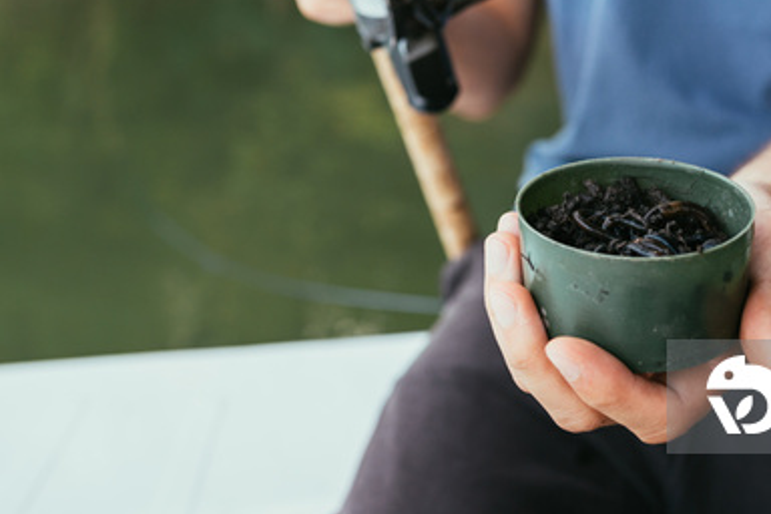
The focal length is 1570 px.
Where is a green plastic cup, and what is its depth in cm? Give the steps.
Location: (641, 282)
Endpoints: (523, 251), (747, 282)
Apparent size = √((747 − 523)² + (282 − 251)²) = 226 px
Physical size ≈ 8.3 cm
Distance = focal length × physical size / apparent size = 1570 × 8.3 / 226 = 57.7 cm
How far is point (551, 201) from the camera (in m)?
0.610
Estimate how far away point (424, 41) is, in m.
0.796
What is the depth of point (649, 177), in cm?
61.0
